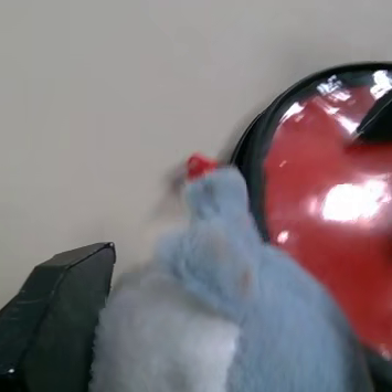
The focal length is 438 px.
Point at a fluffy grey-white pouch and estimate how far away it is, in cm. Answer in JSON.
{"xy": [222, 323], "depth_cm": 7.5}
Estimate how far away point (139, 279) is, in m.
0.084
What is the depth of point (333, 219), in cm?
15.9
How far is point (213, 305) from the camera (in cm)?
7.6
